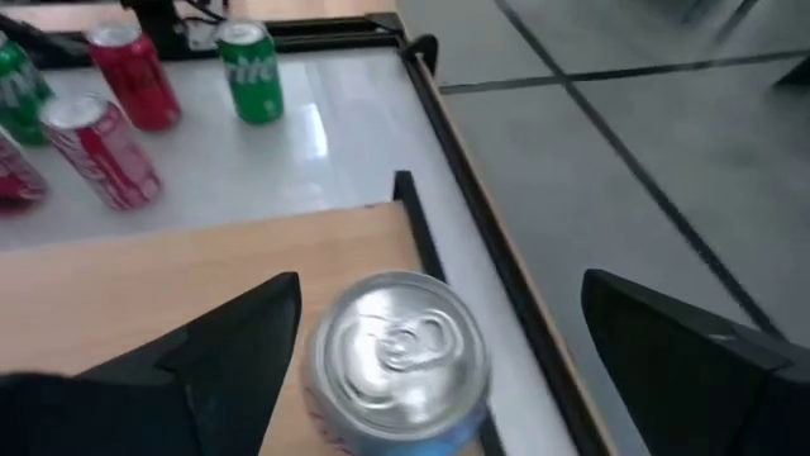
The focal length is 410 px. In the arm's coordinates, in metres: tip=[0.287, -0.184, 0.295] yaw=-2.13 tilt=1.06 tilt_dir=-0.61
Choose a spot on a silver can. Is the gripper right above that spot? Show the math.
Silver can: pixel (395, 367)
Going straight down, the gripper lands at: (428, 340)
Error right in the picture ≈ -0.011 m
Error up in the picture ≈ -0.009 m
Picture right, in the arm's axes = (cos(yaw), sin(yaw)) = (cos(-2.13), sin(-2.13)) = (-0.531, -0.848)
Picture up, in the arm's axes = (-sin(yaw), cos(yaw)) = (0.848, -0.531)
Move = error right × picture right + error up × picture up = -0.011 × (-0.531, -0.848) + (-0.009) × (0.848, -0.531) = (-0.002, 0.014) m
Target = tip + move = (0.287, -0.184) + (-0.002, 0.014) = (0.285, -0.170) m
Distance to move = √((-0.002)² + 0.014²) = 0.014 m
Lined up (within 0.02 m)? 0.014 < 0.02, so yes
